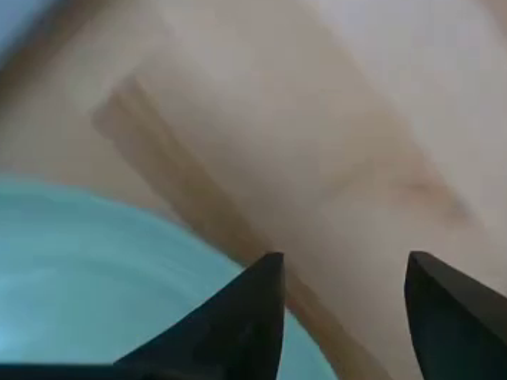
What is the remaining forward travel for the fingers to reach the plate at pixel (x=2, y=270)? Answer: 73 mm along the approach axis.
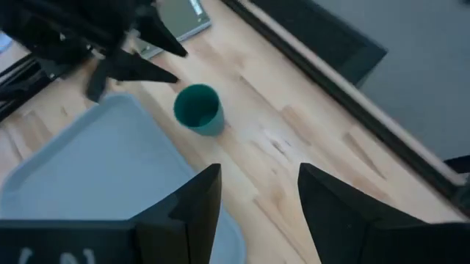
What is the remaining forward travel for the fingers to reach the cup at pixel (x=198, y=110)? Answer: 369 mm along the approach axis.
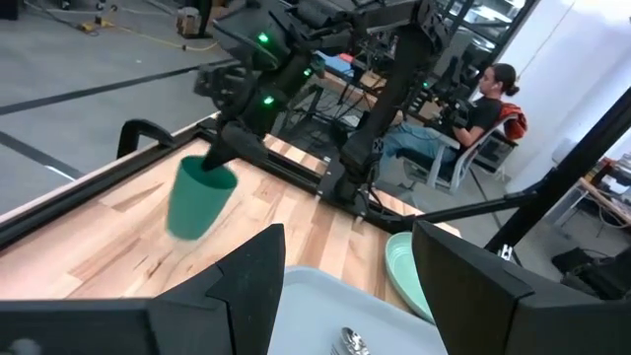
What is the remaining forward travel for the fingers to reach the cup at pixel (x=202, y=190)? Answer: 289 mm along the approach axis.
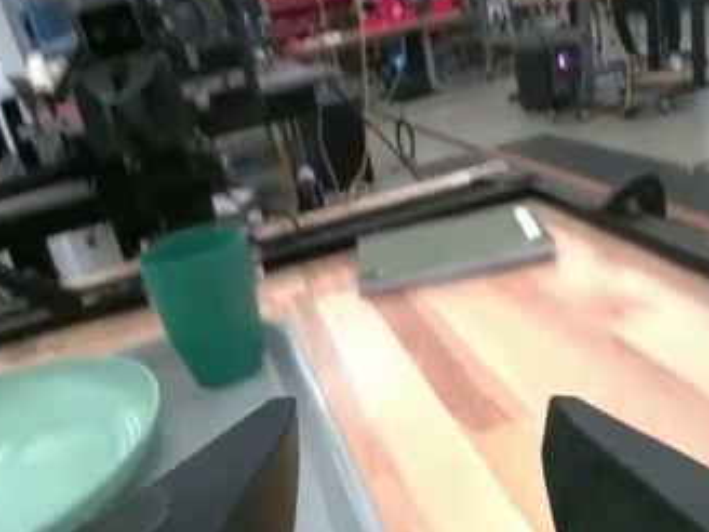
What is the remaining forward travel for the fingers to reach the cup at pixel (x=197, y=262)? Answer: 364 mm along the approach axis.
